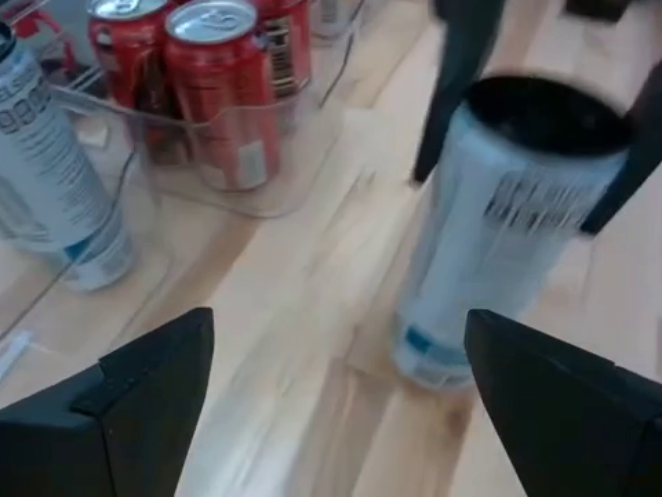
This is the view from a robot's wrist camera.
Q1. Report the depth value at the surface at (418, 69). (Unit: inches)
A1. Its depth is about 18.0 in.

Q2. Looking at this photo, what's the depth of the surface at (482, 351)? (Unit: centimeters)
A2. About 10.0 cm.

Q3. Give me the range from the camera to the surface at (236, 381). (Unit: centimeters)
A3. 26.0 cm or so.

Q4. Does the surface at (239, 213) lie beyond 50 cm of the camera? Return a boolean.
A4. False

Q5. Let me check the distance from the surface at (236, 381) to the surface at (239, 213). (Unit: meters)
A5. roughly 0.133 m

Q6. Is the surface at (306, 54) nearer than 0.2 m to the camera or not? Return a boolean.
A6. False

